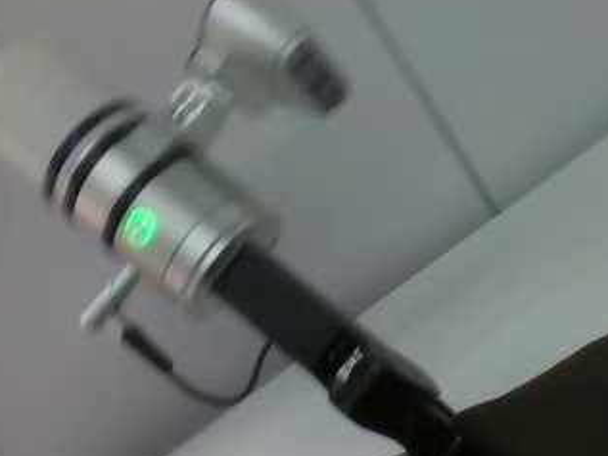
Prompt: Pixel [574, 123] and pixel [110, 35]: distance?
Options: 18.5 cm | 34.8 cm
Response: 34.8 cm

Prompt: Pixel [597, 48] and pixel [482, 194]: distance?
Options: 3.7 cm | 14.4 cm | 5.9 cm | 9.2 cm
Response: 14.4 cm

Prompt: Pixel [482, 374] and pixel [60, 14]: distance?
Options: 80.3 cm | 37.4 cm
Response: 37.4 cm

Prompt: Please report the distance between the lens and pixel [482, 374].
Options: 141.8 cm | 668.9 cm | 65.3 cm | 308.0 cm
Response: 65.3 cm

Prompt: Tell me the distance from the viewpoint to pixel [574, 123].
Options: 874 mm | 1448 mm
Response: 874 mm

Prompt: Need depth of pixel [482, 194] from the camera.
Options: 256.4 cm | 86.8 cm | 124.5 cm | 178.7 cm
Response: 86.8 cm

